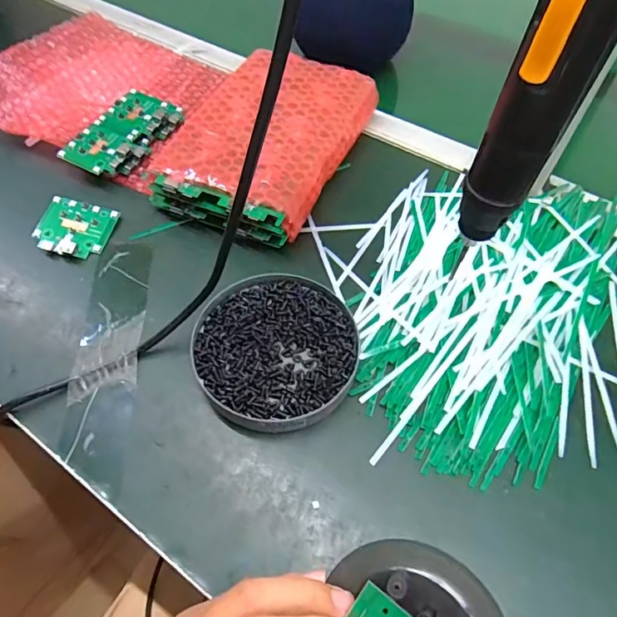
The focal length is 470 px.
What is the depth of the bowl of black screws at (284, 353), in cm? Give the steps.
Edge pixels: (189, 351), (359, 351)
True span: about 11.9 cm
Span in the image = 359 - 189 = 170 px
Depth = focal length * true span / span in the image = 470 * 11.9 / 170 = 32.9 cm
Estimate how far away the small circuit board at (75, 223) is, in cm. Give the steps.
Edge pixels: (39, 219), (109, 238)
True span: about 6.1 cm
Span in the image = sqrt((109 - 39)^2 + (238 - 219)^2) = 73 px
Depth = focal length * true span / span in the image = 470 * 6.1 / 73 = 39.3 cm
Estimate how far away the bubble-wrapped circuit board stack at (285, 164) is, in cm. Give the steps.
Edge pixels: (310, 60), (208, 222)
True span: about 17.7 cm
Span in the image = sqrt((310 - 208)^2 + (222 - 60)^2) = 191 px
Depth = focal length * true span / span in the image = 470 * 17.7 / 191 = 43.6 cm
